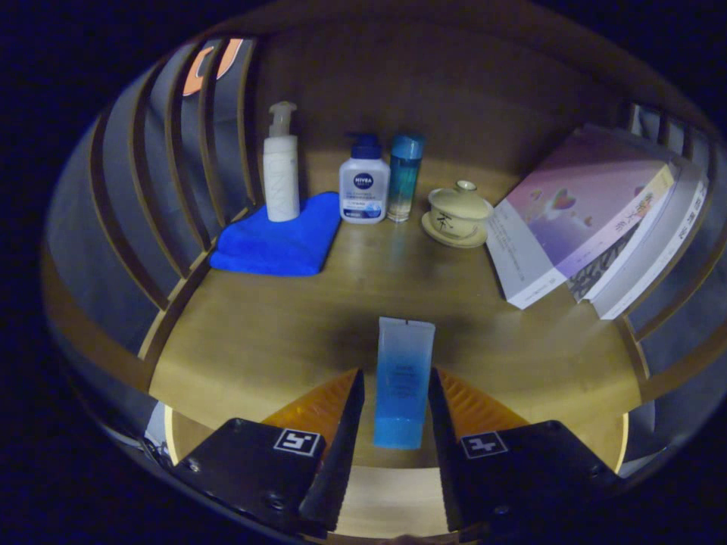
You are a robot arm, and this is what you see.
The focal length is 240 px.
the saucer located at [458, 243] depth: 276mm
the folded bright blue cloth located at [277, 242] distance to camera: 255mm
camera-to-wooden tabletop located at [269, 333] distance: 200mm
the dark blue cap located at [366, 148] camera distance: 244mm
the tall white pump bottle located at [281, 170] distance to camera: 265mm
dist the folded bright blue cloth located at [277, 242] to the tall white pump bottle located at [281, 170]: 106mm
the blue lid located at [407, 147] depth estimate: 242mm
